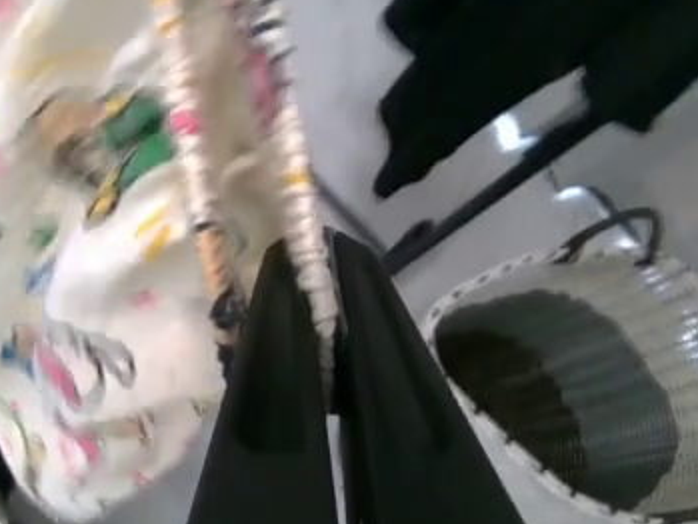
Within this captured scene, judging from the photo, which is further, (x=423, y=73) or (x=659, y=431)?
(x=659, y=431)

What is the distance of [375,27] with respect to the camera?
145.1 cm

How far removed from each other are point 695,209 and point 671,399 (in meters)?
0.563

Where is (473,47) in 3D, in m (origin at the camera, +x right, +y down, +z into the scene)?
(0.125, -0.223, 0.699)

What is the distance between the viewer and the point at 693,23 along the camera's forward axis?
50.7 cm

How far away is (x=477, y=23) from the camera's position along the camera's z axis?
2.325 feet

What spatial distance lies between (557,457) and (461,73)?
2.243 feet

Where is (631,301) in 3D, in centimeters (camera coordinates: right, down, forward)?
(38.2, 5.4, 95.0)

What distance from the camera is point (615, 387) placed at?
103.5 cm

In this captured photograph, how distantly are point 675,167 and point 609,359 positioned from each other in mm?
548

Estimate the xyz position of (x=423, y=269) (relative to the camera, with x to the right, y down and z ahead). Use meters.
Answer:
(0.132, 0.014, 1.248)

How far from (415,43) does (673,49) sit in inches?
16.72

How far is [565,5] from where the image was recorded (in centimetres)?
58.1

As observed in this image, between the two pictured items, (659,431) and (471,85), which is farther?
(659,431)

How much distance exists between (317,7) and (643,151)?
72.6cm

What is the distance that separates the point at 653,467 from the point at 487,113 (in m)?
0.582

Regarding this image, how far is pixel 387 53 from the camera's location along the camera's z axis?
1435 mm

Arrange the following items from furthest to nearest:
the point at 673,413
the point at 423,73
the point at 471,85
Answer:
the point at 673,413
the point at 423,73
the point at 471,85

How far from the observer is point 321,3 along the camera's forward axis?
1.403m

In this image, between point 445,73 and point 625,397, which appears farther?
point 625,397

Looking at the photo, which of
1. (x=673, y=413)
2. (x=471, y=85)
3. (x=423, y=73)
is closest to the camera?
(x=471, y=85)

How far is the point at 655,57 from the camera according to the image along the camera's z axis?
0.527 m

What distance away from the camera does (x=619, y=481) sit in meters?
0.979
